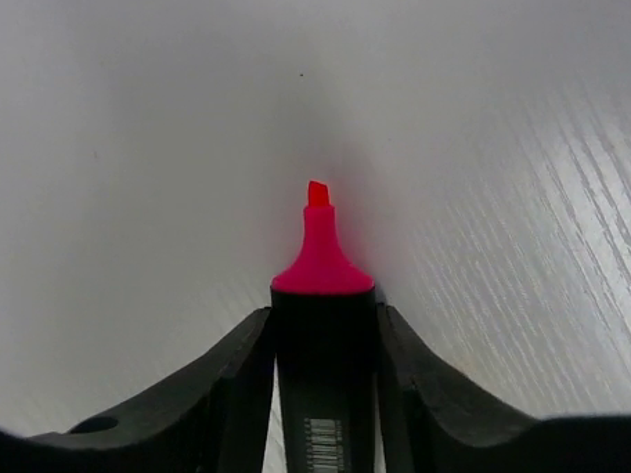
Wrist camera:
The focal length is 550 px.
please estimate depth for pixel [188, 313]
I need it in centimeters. 16.2 centimeters
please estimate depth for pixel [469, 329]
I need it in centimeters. 14.6 centimeters
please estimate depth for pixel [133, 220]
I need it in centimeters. 16.0 centimeters
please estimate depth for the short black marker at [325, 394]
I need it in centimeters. 14.0 centimeters
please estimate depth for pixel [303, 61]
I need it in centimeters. 14.2 centimeters
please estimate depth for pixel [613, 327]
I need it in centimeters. 13.9 centimeters
